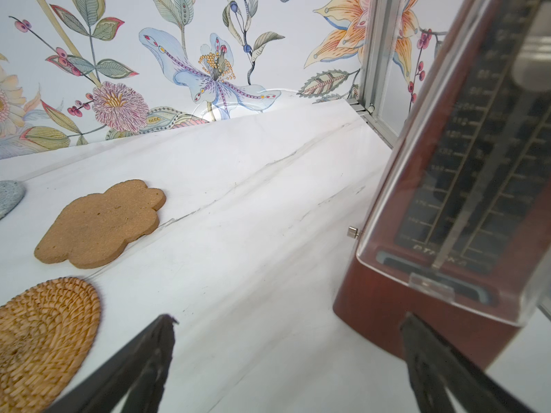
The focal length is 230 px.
If the tan flower-shaped coaster @ (106, 220) gets towed away from the middle of the image, which side goes first, left or right?
Options: left | right
Answer: left
As a diptych made by cutting this image in two, which panel omits the part of the rattan coaster @ (26, 350), right or left?
Options: left | right
Answer: right
The tan flower-shaped coaster @ (106, 220) lands on which side, right or left, if the image is flipped side-to-side?
Options: right | left
Answer: right
